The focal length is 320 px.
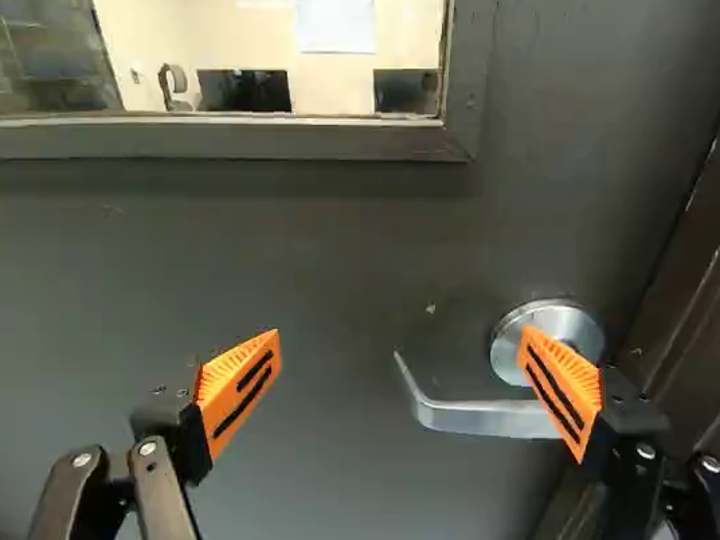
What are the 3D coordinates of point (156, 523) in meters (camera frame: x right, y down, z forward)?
(-0.054, 0.067, 0.090)

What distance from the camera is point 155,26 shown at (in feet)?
0.623

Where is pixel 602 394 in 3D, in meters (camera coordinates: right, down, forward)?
(0.095, 0.049, 0.118)

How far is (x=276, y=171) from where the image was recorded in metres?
0.210

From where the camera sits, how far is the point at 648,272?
202 millimetres

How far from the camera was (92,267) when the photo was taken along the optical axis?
0.266 meters

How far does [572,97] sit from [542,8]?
1.88 inches

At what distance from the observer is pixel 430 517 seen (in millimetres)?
386

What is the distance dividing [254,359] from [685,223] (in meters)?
0.262

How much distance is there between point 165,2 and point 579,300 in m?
0.322

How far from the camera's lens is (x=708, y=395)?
0.169 meters

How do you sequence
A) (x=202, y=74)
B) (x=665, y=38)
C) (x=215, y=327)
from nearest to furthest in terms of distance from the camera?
(x=665, y=38) < (x=202, y=74) < (x=215, y=327)

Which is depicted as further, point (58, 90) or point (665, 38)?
point (58, 90)

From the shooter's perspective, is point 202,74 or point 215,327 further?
point 215,327

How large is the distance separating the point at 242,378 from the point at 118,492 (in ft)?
0.178

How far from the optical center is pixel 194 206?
22.9 cm

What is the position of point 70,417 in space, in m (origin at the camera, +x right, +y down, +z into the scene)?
(-0.306, 0.156, 0.369)

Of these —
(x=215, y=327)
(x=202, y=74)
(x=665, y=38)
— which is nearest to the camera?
(x=665, y=38)

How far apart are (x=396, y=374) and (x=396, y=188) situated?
0.161 m

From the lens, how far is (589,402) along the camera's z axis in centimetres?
11.5

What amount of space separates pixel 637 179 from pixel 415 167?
13.7cm

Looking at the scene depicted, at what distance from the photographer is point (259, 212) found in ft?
0.738

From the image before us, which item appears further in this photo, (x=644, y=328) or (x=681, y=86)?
(x=644, y=328)
